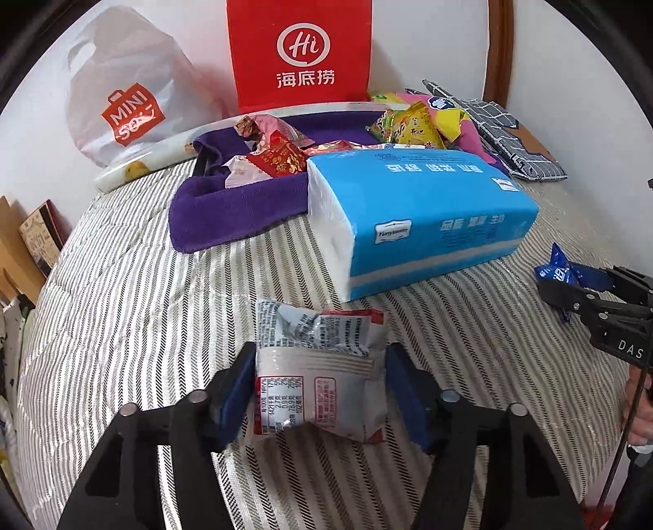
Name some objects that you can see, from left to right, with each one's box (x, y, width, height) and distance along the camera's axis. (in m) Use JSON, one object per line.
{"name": "purple towel", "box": [169, 111, 211, 142], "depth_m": 0.160}
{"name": "red snack packet", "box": [247, 130, 60, 48], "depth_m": 0.200}
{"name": "red snack packet", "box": [304, 140, 51, 17], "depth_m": 0.217}
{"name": "blue tissue pack", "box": [308, 148, 231, 154], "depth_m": 0.104}
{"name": "yellow snack packet", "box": [392, 102, 53, 47], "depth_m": 0.193}

